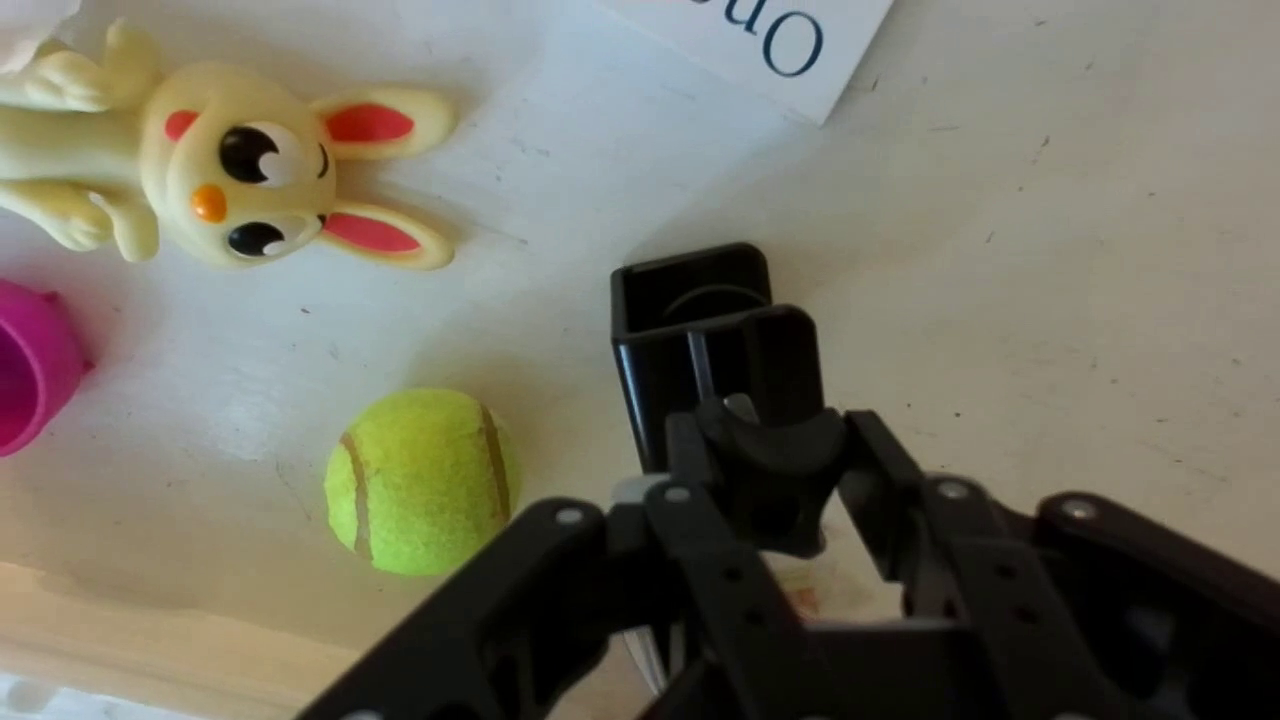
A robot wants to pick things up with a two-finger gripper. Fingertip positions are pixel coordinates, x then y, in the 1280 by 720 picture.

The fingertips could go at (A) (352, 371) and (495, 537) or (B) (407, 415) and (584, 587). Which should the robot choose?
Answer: A

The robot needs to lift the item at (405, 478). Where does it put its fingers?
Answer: [[312, 419], [543, 514]]

